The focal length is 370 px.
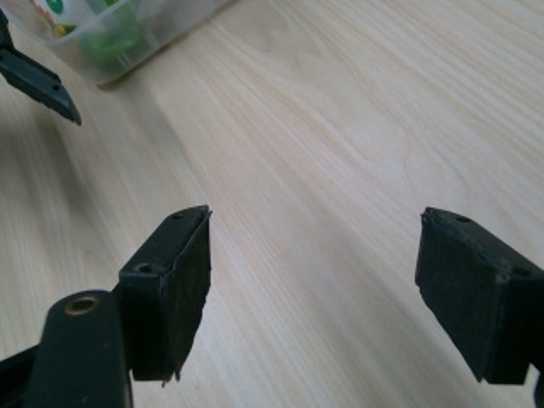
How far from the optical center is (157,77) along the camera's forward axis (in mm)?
277

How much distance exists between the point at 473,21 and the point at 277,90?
0.125 m

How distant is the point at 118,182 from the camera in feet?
0.792

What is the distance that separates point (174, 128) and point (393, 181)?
14.6 centimetres

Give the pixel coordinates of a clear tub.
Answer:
(118,33)

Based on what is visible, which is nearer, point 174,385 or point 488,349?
point 488,349

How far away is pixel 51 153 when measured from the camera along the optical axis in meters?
0.271

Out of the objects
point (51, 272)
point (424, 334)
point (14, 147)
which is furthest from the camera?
point (14, 147)

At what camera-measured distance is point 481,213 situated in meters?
0.170

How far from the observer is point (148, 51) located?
277 mm

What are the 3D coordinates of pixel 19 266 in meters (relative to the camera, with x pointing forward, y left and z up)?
(0.233, 0.158, -0.039)

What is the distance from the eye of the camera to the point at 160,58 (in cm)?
28.5

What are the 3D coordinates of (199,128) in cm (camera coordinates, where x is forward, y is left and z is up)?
(24.2, 4.7, 4.9)

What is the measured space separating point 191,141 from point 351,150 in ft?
0.336

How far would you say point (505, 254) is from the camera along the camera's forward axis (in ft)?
0.238

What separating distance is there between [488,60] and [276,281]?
0.170m

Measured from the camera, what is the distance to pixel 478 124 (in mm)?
190

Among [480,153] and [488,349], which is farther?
[480,153]
